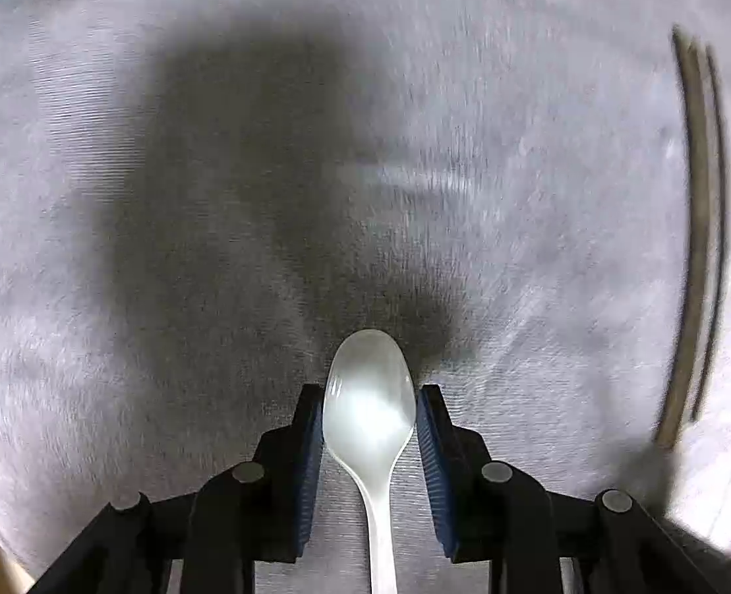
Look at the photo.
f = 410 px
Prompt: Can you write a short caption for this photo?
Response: A pale spoon sits between the black jaws of a gripper above a grey cloth.

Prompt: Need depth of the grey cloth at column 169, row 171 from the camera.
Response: approx. 5.1 inches

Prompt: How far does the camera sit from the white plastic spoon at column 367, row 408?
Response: approx. 5.3 inches

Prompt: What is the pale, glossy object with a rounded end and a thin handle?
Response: A spoon

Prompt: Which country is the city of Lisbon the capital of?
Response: Portugal

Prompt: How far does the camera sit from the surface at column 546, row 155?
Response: approx. 5.9 inches

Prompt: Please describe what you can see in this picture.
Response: I see a whitish spoon between two black gripper jaws over a shadowed grey cloth, with some thin brownish strips at the right edge.

